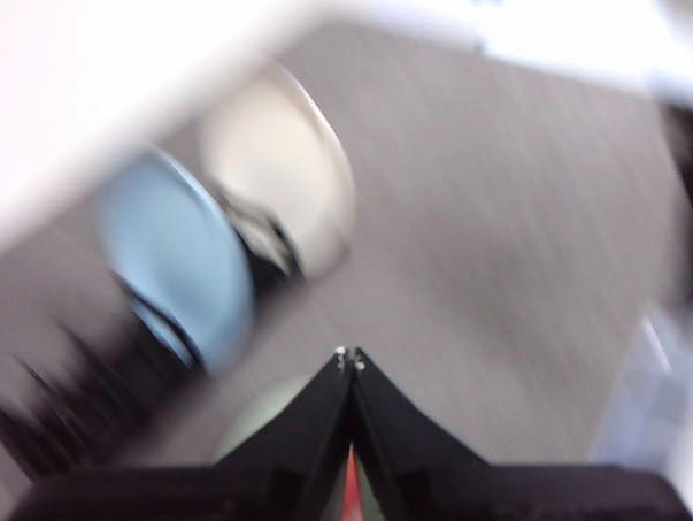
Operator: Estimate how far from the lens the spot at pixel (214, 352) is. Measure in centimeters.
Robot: 55.2 centimeters.
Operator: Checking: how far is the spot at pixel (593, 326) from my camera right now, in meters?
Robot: 0.548 meters.
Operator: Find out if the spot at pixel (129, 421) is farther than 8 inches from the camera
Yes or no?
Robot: Yes.
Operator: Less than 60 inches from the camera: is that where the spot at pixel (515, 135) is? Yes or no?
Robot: Yes.
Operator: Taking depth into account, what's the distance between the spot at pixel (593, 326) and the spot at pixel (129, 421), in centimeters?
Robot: 48.0 centimeters.
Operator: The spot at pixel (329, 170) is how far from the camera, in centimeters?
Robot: 58.3 centimeters.
